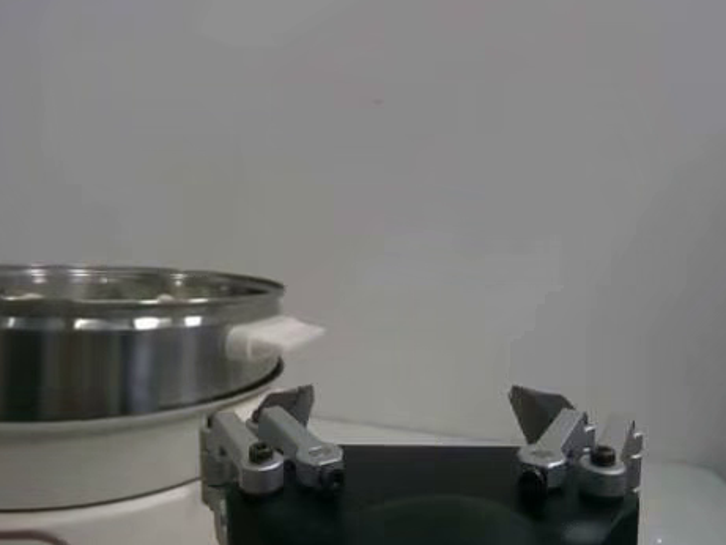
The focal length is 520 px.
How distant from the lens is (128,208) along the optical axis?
0.806 meters

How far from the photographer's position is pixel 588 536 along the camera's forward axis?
0.400 feet

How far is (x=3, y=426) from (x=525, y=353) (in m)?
0.560

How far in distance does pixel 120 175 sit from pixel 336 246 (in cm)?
35.5

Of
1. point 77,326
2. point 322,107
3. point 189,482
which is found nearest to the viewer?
point 77,326

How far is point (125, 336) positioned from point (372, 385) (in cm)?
45.5

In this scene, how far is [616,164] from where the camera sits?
0.641 m

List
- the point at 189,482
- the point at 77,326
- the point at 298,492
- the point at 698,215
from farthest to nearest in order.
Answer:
1. the point at 698,215
2. the point at 189,482
3. the point at 77,326
4. the point at 298,492

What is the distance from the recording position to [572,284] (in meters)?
0.658

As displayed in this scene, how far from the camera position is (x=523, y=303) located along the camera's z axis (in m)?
0.673

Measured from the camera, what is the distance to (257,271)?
76.0 centimetres

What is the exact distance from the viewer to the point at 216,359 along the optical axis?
0.352 metres

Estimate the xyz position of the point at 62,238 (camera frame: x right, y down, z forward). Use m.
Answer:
(-0.469, -0.053, 0.836)

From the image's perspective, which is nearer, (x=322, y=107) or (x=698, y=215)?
(x=698, y=215)

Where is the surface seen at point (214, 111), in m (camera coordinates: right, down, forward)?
(-0.213, -0.233, 0.766)

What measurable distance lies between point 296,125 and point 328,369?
346 mm

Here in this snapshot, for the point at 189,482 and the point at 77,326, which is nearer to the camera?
the point at 77,326

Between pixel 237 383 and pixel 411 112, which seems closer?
pixel 237 383

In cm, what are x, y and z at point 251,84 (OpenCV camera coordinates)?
(-15.8, -26.7, 75.2)

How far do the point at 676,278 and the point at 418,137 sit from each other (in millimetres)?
375

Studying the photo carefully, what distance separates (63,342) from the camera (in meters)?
0.304

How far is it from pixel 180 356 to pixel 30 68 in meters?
0.735

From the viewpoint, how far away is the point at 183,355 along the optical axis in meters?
0.336
